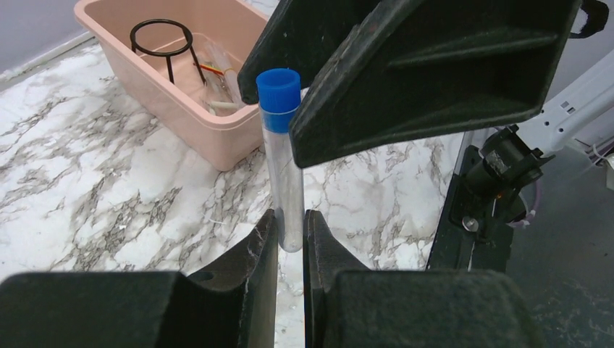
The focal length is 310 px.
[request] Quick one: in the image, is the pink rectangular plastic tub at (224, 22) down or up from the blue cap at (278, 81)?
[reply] up
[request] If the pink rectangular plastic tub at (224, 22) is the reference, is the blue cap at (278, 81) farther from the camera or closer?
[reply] closer
